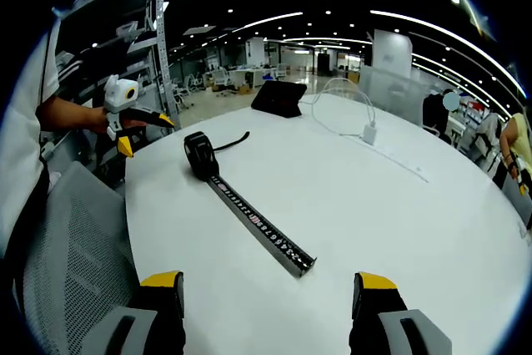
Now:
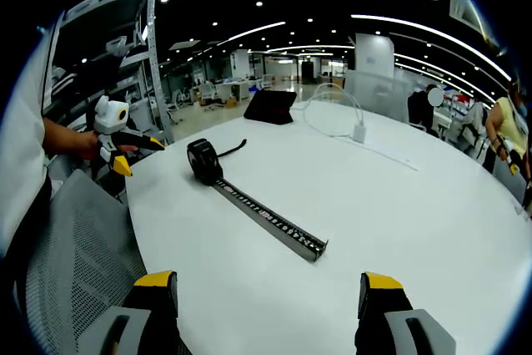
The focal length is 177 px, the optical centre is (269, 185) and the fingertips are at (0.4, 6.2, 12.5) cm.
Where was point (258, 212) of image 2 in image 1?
[249, 216]
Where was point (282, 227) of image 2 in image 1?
[271, 236]
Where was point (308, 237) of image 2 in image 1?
[297, 250]
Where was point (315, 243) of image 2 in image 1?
[303, 258]
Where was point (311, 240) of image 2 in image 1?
[299, 255]
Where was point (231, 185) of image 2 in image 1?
[225, 183]
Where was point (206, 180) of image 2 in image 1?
[201, 176]
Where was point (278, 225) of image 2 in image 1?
[267, 234]
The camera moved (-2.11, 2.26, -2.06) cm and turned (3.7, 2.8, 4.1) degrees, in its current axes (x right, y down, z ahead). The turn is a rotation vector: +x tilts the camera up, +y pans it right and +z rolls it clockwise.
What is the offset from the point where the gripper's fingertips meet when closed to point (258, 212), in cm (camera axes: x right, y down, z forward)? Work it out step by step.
In image 1: (249, 216)
Lens distortion: small
With the camera's turn undone = (249, 216) rotated by (-3.7, -2.8, -4.1) degrees = (243, 230)
Disparity in y = 230 − 212 = 18 px
Pixels from centre = 230 − 185 = 45 px
Depth = (focal length × move down − pixels from centre × move ahead) ÷ disparity = (177 × 2.26 − 45 × (-2.06)) ÷ 18 = (400.02 − (-92.7)) ÷ 18 = 492.72 ÷ 18 = 27.4 cm
Right of the camera = (x − centre x) × depth ÷ focal length = (258 − 269) × 27.4 ÷ 177 = -1.7 cm
Down from the camera = (y − centre y) × depth ÷ focal length = (212 − 185) × 27.4 ÷ 177 = 4.2 cm
From the fingertips = (right, down, depth) − fingertips = (-1.7, 4.2, 27.4) − (0.4, 6.2, 12.5) = (-2.1, -2.0, 14.9) cm
Between the fingers? no
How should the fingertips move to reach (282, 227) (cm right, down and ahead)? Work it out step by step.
In image 1: (271, 236)
Lens distortion: small
With the camera's turn undone = (271, 236) rotated by (-3.7, -2.8, -4.1) degrees = (266, 249)
Disparity in y = 249 − 227 = 22 px
Pixels from centre = 249 − 185 = 64 px
Depth = (focal length × move down − pixels from centre × move ahead) ÷ disparity = (177 × 2.26 − 64 × (-2.06)) ÷ 22 = (400.02 − (-131.84)) ÷ 22 = 531.86 ÷ 22 = 24.2 cm
Right of the camera ≈ 1.8 cm
Down from the camera ≈ 5.9 cm
From the fingertips = (right, down, depth) − fingertips = (1.8, 5.9, 24.2) − (0.4, 6.2, 12.5) = (1.4, -0.3, 11.7) cm
Between the fingers? no
